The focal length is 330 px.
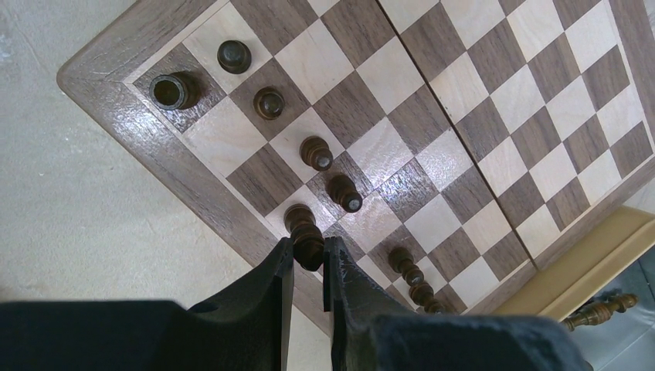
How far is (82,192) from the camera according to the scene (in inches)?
7.23

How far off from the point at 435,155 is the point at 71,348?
0.630 ft

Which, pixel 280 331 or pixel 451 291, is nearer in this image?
pixel 280 331

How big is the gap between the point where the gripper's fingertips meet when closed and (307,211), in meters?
0.041

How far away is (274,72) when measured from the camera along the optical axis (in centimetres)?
16.5

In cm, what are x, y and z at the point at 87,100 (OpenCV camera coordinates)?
(-11.2, -4.0, 15.1)

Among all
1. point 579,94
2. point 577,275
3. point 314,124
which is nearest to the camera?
point 314,124

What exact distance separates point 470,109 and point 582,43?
0.083 meters

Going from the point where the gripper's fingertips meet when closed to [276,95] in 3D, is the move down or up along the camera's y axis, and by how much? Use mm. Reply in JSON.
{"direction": "up", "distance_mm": 66}

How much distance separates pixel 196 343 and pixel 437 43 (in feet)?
0.613

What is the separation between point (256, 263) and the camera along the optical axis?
0.195 metres

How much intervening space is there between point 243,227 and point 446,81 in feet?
0.461

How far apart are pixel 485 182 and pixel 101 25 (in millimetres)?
232

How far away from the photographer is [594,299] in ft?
0.997

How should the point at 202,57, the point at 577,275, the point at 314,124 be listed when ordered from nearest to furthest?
1. the point at 202,57
2. the point at 314,124
3. the point at 577,275

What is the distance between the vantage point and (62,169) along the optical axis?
0.585ft

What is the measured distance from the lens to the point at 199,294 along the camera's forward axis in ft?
0.713

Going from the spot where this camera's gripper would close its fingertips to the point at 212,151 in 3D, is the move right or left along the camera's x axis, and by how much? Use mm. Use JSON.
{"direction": "left", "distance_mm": 54}

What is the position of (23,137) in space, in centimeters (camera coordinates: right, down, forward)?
(-16.0, -2.7, 17.0)

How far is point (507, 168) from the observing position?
214 mm

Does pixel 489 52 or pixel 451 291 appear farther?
pixel 451 291

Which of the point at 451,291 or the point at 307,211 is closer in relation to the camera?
the point at 307,211

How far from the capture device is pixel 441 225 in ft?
0.704

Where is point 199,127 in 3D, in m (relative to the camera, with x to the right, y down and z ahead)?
(-0.066, -0.030, 0.165)

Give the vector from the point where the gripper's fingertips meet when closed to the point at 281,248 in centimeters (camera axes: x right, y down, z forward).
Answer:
(-1.1, -0.3, -2.4)

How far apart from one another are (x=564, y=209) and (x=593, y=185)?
0.027 m

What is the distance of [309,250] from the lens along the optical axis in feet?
0.456
